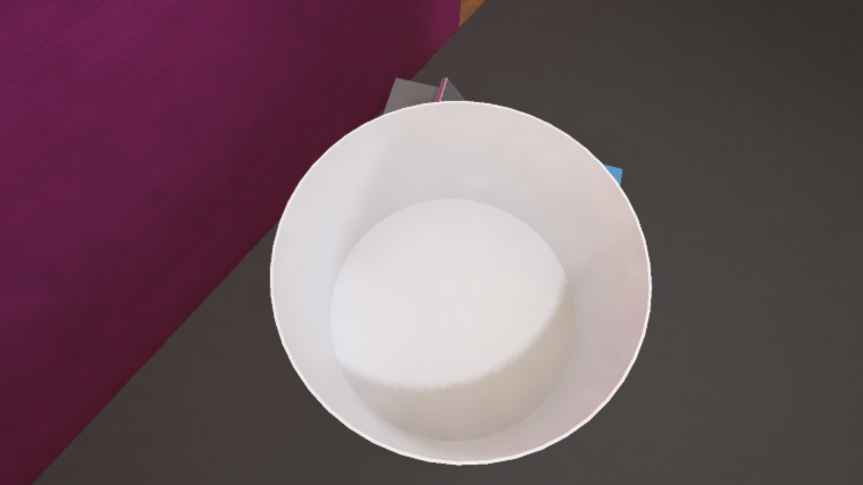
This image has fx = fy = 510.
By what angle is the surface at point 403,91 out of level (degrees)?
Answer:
0°
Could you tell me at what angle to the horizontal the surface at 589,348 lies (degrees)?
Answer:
83°
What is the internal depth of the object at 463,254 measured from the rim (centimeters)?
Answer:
13.7 centimeters
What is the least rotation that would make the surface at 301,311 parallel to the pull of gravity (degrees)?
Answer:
5°
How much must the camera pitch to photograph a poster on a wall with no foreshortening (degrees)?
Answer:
68°
